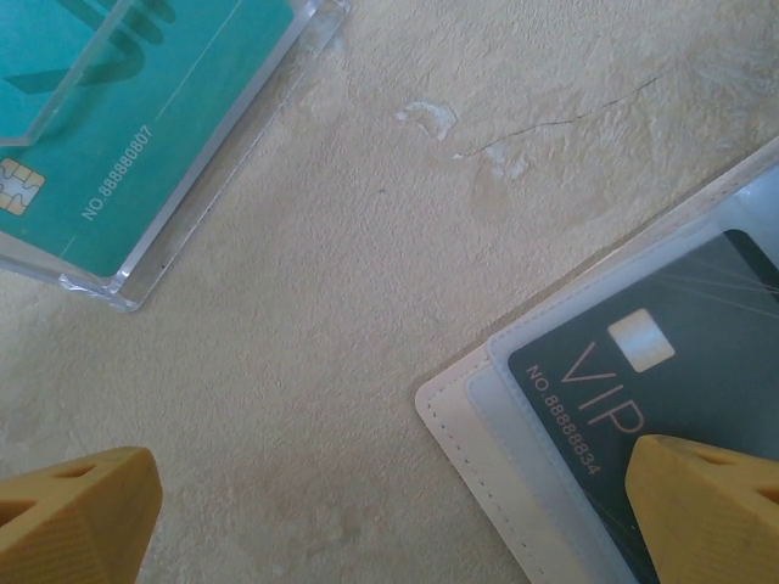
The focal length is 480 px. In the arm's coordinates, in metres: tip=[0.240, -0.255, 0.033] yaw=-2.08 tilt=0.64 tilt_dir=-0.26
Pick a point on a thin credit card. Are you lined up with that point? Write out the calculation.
Thin credit card: pixel (672, 358)
Spot straight below the gripper: (403, 446)
Error right in the image ≈ 0.057 m
Error up in the image ≈ 0.021 m
Image right, in the arm's axes = (cos(yaw), sin(yaw)) = (cos(-2.08), sin(-2.08)) = (-0.487, -0.873)
Image up, in the arm's axes = (-sin(yaw), cos(yaw)) = (0.873, -0.487)
Move = error right × image right + error up × image up = 0.057 × (-0.487, -0.873) + 0.021 × (0.873, -0.487) = (-0.009, -0.060) m
New position = tip + move = (0.240, -0.255) + (-0.009, -0.060) = (0.231, -0.315) m
Distance to move = √((-0.009)² + (-0.060)²) = 0.061 m
Lined up (within 0.02 m)? 0.061 ≥ 0.02, so no
